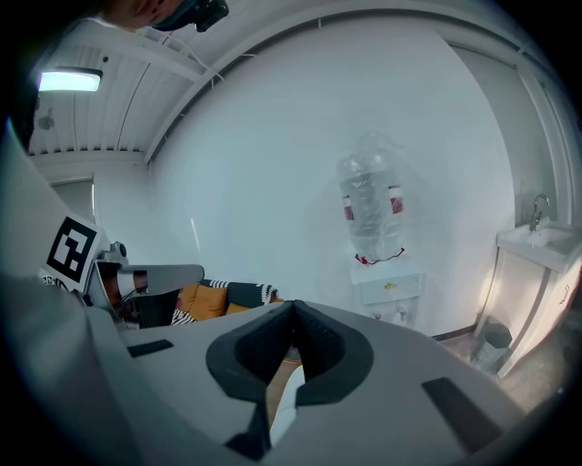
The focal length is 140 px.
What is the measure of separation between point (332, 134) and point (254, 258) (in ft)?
3.302

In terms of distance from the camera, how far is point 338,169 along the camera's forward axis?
1.818ft

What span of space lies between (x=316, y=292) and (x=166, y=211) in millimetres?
2247

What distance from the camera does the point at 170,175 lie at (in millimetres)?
1408

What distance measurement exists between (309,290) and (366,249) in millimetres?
552

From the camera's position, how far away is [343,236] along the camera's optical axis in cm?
76.3

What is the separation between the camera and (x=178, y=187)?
1.354m

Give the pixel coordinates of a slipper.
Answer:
[288, 403]

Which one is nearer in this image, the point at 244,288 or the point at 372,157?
the point at 372,157

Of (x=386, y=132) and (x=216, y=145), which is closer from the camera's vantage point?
(x=386, y=132)

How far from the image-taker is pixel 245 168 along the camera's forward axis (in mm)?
939

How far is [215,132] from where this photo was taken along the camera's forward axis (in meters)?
1.001

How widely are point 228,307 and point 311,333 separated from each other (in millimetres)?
1293

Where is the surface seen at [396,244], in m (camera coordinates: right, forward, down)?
(0.406, 0.465, 0.039)

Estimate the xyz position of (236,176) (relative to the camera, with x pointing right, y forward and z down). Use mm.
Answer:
(-443, 979, -455)

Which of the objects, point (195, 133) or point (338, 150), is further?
point (195, 133)

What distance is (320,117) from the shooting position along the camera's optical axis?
669mm

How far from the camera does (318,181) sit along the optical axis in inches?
29.84
